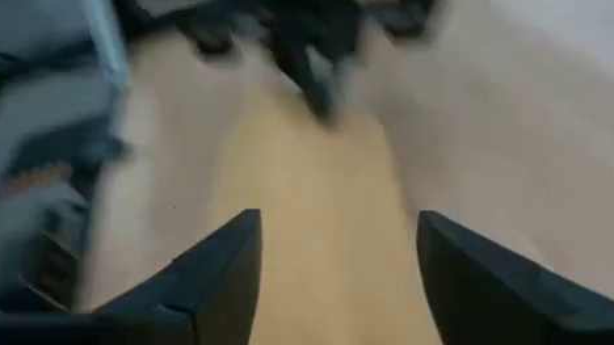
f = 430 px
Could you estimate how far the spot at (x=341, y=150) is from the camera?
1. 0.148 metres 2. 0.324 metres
2.
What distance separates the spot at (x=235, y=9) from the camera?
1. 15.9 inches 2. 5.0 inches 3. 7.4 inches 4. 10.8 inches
4.
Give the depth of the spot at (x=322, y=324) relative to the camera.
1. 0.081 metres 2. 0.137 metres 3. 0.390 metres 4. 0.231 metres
4.
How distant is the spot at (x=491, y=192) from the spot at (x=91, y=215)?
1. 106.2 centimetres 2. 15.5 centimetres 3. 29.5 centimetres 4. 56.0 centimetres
3.
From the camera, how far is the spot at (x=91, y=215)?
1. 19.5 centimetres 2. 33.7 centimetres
2.
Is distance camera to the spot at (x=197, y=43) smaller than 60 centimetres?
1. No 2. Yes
2.
